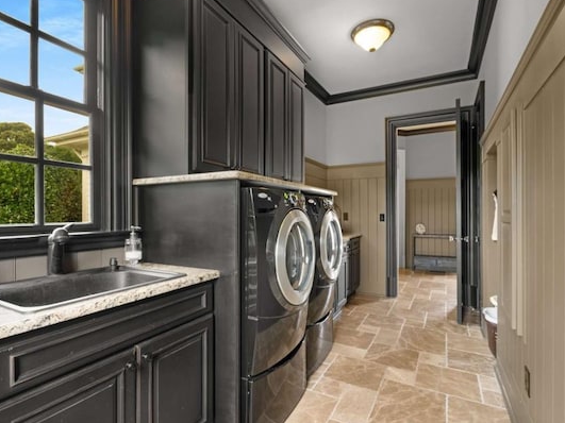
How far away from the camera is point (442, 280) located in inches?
215

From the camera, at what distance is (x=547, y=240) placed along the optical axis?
1.23 meters

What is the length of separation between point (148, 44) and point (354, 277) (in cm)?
349

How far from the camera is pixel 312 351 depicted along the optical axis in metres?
2.36

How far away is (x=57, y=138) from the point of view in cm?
170

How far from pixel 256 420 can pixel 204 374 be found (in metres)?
0.37

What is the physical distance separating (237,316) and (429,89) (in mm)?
3985

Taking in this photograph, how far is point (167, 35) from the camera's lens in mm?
1819

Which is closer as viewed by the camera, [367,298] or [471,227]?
[471,227]

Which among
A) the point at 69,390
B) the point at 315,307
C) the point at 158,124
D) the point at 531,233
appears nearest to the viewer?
the point at 69,390

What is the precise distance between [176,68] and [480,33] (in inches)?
115

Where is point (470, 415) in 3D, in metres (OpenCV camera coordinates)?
(1.16, 1.25, 1.88)

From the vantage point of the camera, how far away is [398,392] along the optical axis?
6.94 feet

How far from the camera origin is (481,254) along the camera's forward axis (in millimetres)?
3332

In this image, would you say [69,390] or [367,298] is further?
[367,298]

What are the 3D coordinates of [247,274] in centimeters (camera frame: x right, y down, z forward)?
(-19, 34, 163)

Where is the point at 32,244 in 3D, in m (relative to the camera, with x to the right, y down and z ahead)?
(-1.23, 0.16, 1.49)

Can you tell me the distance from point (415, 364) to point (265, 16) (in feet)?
9.99

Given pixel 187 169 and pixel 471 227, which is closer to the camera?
pixel 187 169

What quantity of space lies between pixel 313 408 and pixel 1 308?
1759 millimetres

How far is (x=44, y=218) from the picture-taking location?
1.60 meters

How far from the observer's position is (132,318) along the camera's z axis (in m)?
1.23

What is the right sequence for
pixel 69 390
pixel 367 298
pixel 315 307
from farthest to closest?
pixel 367 298 → pixel 315 307 → pixel 69 390
